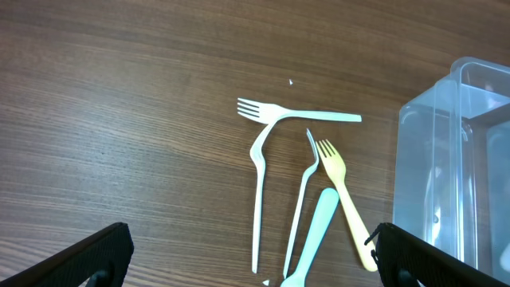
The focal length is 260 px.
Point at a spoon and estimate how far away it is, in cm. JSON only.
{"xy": [328, 199], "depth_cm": 30.5}
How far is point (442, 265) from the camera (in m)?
0.06
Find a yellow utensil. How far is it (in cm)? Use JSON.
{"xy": [331, 159], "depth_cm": 31.7}
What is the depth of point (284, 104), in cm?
33.3
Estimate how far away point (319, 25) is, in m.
0.38
